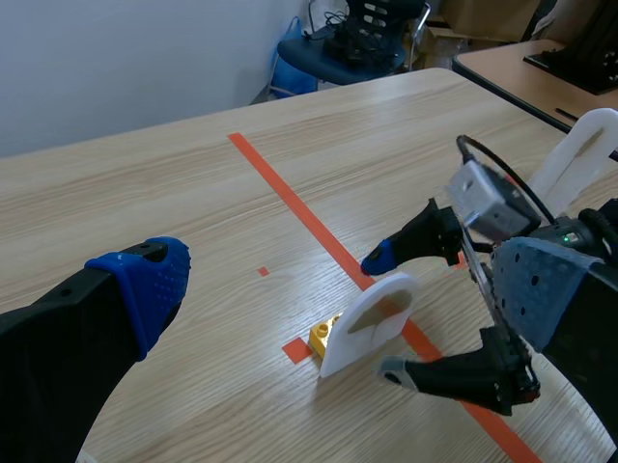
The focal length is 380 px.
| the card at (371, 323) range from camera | 29.8 centimeters |
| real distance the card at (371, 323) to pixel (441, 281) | 14.0 centimeters |
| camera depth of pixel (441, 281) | 40.2 centimeters |
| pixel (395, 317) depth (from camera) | 31.5 centimeters |
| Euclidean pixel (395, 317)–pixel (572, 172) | 31.3 centimeters |
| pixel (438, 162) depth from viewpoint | 55.6 centimeters |
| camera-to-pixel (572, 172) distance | 44.9 centimeters |
